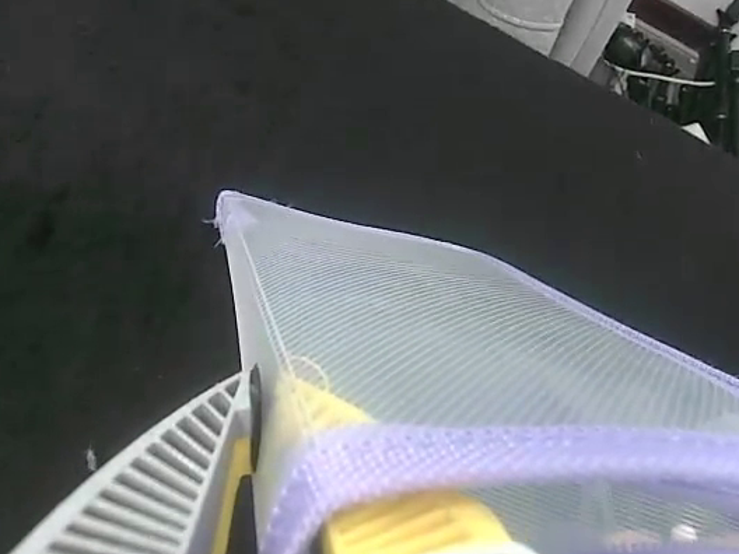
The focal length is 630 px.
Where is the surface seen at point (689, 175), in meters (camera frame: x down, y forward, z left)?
(-0.061, 0.394, -0.190)

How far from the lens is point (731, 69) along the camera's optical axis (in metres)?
1.295

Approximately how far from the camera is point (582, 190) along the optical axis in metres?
0.365

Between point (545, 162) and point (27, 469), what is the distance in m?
0.295

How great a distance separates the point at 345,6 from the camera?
0.364 m

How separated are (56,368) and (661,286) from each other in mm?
303

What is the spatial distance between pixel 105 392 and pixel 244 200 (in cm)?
10.2

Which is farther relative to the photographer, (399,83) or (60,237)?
(399,83)

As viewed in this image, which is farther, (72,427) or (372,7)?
(372,7)

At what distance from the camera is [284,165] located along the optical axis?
0.313 meters

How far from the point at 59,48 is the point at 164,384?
173 millimetres

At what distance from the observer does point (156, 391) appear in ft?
0.837

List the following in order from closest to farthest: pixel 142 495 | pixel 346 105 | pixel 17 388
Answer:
pixel 142 495 → pixel 17 388 → pixel 346 105

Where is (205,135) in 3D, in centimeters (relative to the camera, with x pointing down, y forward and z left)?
(-6.9, 30.6, 8.0)

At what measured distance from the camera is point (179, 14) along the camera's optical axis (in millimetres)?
328

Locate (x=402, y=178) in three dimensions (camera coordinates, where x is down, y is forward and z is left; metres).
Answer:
(-0.051, 0.332, -0.017)

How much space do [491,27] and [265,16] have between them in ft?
0.461

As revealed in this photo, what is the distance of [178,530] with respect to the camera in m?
0.085

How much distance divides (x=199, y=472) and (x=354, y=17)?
0.322 m

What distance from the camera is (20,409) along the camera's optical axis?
23.7 cm

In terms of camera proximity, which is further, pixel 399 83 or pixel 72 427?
pixel 399 83

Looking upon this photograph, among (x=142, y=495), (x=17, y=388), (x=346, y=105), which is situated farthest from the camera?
(x=346, y=105)

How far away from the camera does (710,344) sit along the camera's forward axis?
0.351 m
